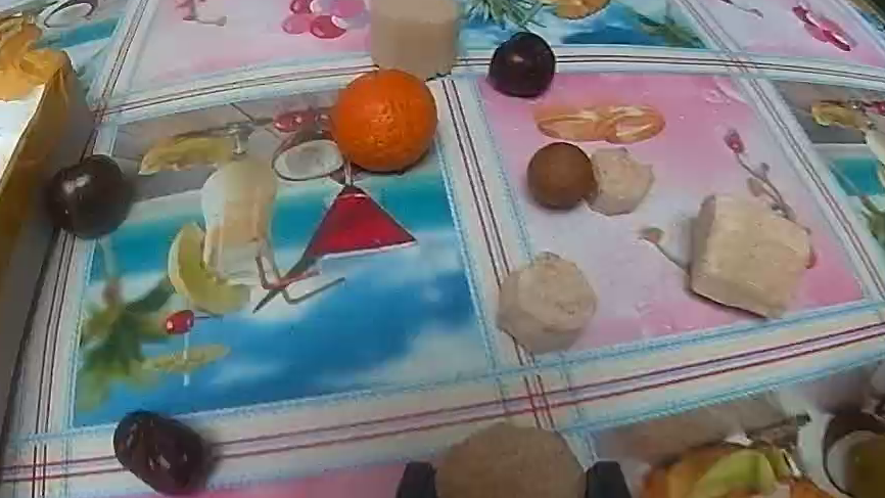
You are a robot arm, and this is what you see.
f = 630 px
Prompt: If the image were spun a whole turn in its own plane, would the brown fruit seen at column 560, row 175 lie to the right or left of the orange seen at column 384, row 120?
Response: right

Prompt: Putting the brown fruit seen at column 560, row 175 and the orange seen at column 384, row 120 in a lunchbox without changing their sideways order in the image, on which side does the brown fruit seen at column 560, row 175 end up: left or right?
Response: right

